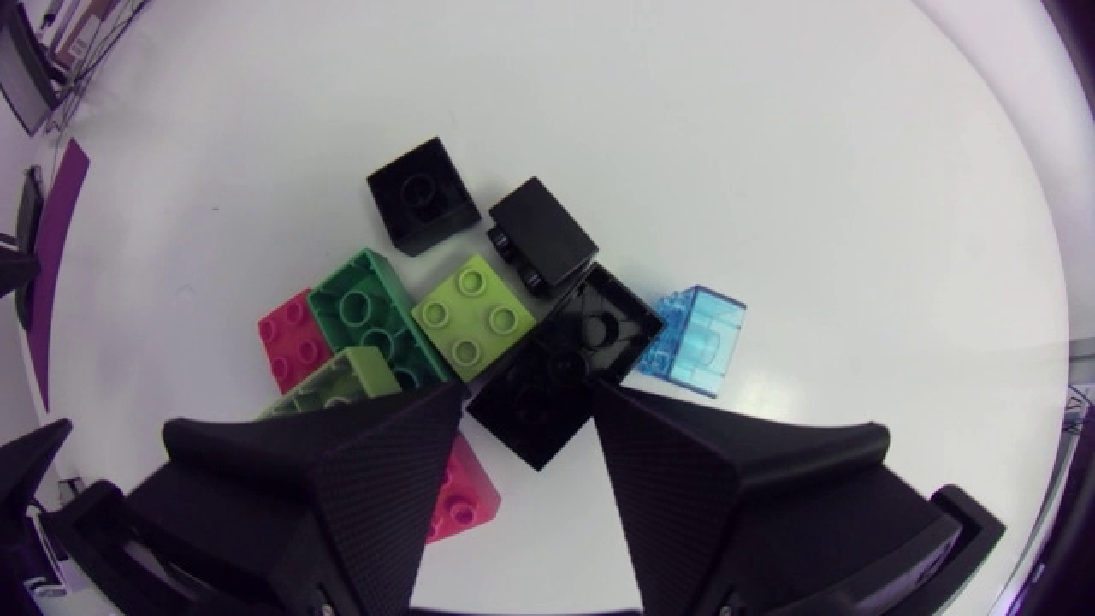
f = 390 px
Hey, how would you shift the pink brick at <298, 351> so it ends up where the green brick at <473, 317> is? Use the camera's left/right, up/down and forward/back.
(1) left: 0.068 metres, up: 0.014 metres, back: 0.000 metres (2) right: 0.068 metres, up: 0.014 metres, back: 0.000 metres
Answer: (2)
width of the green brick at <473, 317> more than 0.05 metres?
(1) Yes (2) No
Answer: (2)
